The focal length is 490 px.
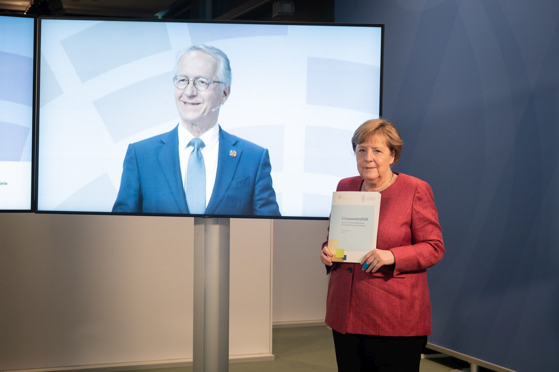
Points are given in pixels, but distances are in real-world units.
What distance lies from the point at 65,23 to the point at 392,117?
122 inches

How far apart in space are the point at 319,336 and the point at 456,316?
1541mm

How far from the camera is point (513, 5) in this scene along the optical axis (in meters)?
3.45

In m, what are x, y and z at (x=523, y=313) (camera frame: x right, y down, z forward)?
(1.62, 0.85, 3.29)

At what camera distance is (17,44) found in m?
2.49

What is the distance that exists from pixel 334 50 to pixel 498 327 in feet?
7.60

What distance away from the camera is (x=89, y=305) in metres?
3.72

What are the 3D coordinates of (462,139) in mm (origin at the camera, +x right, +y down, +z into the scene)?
(1423, -361, 3854)

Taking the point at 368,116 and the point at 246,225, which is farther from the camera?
the point at 246,225

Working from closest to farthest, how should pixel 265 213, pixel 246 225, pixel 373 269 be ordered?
1. pixel 373 269
2. pixel 265 213
3. pixel 246 225

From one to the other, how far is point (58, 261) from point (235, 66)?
2.19 m

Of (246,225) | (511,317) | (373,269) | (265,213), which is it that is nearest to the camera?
(373,269)

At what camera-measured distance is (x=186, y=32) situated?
8.03ft

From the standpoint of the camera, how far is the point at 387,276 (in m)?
1.80

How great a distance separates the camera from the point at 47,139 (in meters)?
2.43

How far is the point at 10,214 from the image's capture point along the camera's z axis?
3523 millimetres

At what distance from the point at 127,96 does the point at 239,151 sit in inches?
24.2

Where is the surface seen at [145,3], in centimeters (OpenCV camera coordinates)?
(-150, -205, 557)

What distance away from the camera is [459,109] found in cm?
388

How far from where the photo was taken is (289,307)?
5391mm

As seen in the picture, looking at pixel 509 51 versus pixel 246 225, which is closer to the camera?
pixel 509 51

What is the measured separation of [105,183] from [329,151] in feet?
3.67

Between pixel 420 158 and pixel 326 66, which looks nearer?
pixel 326 66
